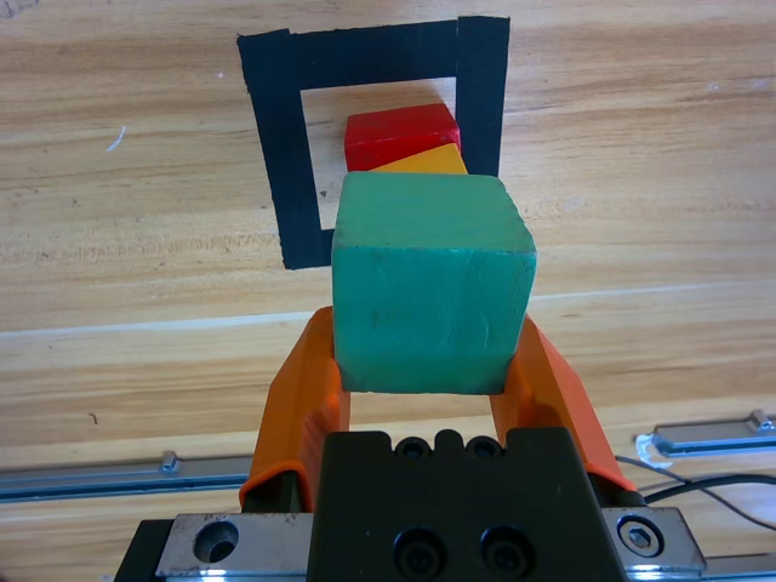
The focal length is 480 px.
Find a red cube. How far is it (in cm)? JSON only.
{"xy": [381, 138], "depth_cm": 16.3}
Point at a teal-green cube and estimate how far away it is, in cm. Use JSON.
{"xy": [434, 251], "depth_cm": 9.7}
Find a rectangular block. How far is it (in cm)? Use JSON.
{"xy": [440, 160], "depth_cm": 15.7}
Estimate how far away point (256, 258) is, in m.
0.23
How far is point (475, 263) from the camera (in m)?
0.10
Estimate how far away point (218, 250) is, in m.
0.23
